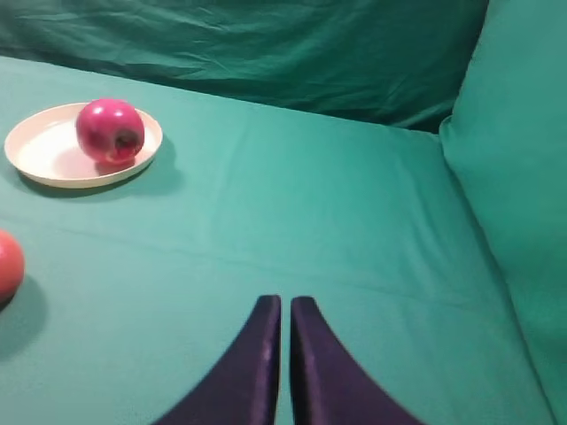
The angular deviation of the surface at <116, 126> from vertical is 27 deg.
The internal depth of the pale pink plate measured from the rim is 0.7 inches.
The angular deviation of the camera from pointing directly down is 49 deg.
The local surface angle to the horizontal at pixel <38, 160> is 3 deg.
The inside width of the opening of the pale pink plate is 6.8 inches.
